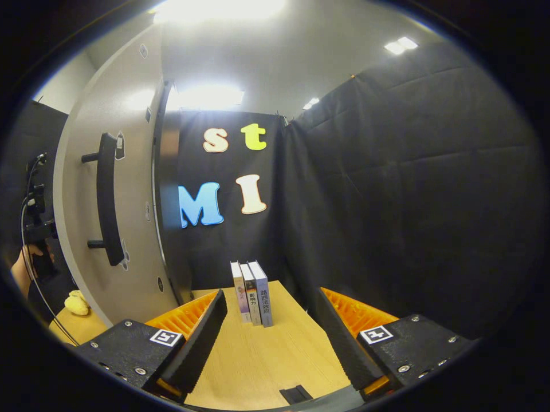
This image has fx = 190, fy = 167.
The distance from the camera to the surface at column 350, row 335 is 6.9cm.
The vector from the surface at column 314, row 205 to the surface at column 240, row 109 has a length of 111.1cm.
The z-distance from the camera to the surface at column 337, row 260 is 88.1cm.
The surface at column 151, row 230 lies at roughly 35.9cm from the camera.
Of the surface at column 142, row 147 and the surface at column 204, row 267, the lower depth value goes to the surface at column 142, row 147.
